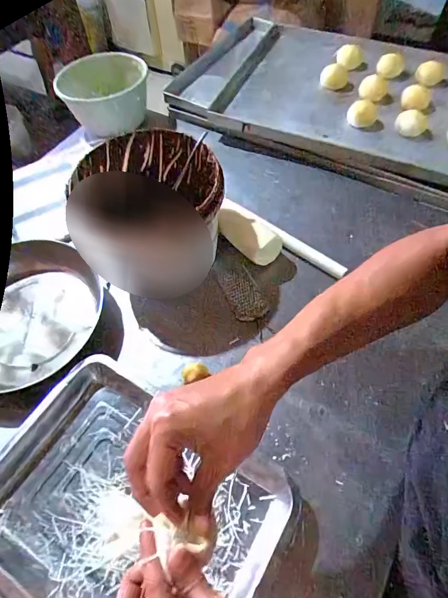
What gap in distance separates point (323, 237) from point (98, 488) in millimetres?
571

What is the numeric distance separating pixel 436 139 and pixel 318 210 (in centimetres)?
31.7

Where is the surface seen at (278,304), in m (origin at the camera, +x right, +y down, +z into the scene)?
(0.090, 0.009, 0.611)

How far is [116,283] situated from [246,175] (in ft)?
1.14

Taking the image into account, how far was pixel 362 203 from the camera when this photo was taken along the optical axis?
2.392ft

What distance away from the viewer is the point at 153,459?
0.847ft

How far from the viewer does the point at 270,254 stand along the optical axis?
59.7 cm

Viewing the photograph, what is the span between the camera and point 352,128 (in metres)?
0.79

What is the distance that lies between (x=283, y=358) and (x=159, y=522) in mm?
159

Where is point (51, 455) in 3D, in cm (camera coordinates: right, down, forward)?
(-23.1, 20.8, 48.9)

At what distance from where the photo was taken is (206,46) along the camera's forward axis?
7.503 feet

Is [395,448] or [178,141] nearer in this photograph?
[395,448]

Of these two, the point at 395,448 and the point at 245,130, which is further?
the point at 245,130

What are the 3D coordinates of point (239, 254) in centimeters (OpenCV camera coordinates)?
(2.8, -7.8, 63.5)

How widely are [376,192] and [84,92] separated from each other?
71.7cm

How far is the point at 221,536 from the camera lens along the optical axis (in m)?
0.43

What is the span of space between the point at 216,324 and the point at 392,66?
31.32 inches

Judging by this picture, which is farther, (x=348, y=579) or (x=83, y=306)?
(x=83, y=306)

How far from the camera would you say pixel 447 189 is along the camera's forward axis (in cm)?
70.7

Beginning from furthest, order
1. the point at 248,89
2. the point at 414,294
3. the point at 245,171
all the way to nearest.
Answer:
the point at 248,89
the point at 245,171
the point at 414,294

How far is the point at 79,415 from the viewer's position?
1.683 ft

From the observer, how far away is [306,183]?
75.7 centimetres

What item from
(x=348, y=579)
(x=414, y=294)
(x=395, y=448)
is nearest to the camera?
(x=414, y=294)
